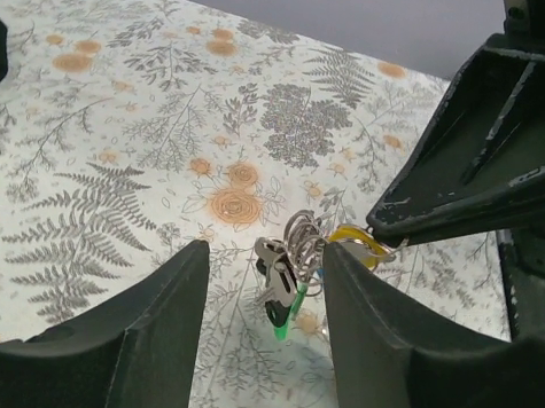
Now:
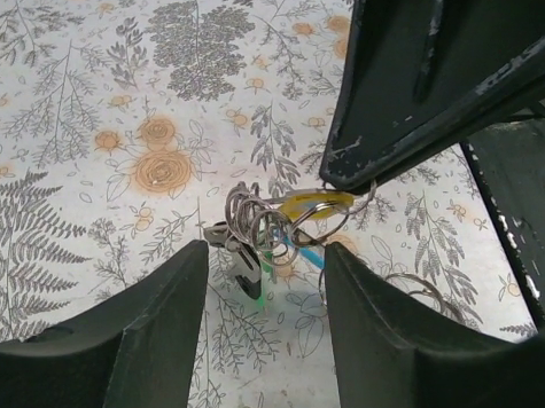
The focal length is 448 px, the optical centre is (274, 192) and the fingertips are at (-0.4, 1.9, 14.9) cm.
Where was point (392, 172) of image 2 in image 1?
[425, 234]
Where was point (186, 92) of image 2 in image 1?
[277, 154]
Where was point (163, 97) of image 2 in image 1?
[257, 151]
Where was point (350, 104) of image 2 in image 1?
[410, 174]
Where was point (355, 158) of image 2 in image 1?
[399, 211]
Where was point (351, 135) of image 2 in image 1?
[402, 195]
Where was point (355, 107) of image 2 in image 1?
[413, 177]
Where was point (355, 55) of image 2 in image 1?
[426, 141]
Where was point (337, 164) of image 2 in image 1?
[384, 213]
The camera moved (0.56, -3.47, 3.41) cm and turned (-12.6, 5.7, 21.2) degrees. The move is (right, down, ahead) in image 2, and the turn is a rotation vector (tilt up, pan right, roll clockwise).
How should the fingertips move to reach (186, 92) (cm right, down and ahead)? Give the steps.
In image 1: (277, 154)
Lens distortion: small
With the camera's turn undone = (277, 154) rotated by (12.6, -5.7, -21.2) degrees = (199, 63)
Parallax in y = 63 − 92 = -29 px
Pixels from centre = 63 − 192 = -129 px
Depth = (focal length × move down − pixels from centre × move ahead) ÷ parallax = (448 × (-3.47) − (-129) × 3.41) ÷ (-29) = (-1554.56 − (-439.89)) ÷ (-29) = -1114.67 ÷ (-29) = 38.4 cm
Right of the camera = (x − centre x) × depth ÷ focal length = (186 − 274) × 38.4 ÷ 448 = -7.5 cm
Down from the camera = (y − centre y) × depth ÷ focal length = (92 − 192) × 38.4 ÷ 448 = -8.6 cm
Offset = (right, down, depth) − fingertips = (-7.5, -8.6, 38.4) − (-0.4, 1.9, 14.9) = (-7.1, -10.5, 23.5) cm
Is that point where the fingertips would close? no
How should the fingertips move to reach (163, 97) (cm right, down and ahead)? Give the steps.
In image 1: (257, 151)
Lens distortion: small
With the camera's turn undone = (257, 151) rotated by (12.6, -5.7, -21.2) degrees = (178, 67)
Parallax in y = 67 − 97 = -30 px
Pixels from centre = 67 − 192 = -125 px
Depth = (focal length × move down − pixels from centre × move ahead) ÷ parallax = (448 × (-3.47) − (-125) × 3.41) ÷ (-30) = (-1554.56 − (-426.25)) ÷ (-30) = -1128.31 ÷ (-30) = 37.6 cm
Right of the camera = (x − centre x) × depth ÷ focal length = (163 − 274) × 37.6 ÷ 448 = -9.3 cm
Down from the camera = (y − centre y) × depth ÷ focal length = (97 − 192) × 37.6 ÷ 448 = -8.0 cm
Offset = (right, down, depth) − fingertips = (-9.3, -8.0, 37.6) − (-0.4, 1.9, 14.9) = (-8.9, -9.9, 22.7) cm
Is that point where the fingertips would close? no
